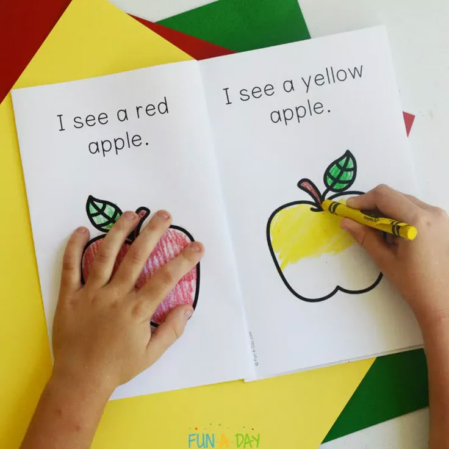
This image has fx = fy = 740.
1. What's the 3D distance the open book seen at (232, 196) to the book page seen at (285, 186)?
37 millimeters
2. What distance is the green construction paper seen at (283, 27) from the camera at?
515 millimeters
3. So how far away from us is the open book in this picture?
500 millimeters
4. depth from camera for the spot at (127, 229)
490 millimeters
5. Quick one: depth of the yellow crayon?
475 millimeters
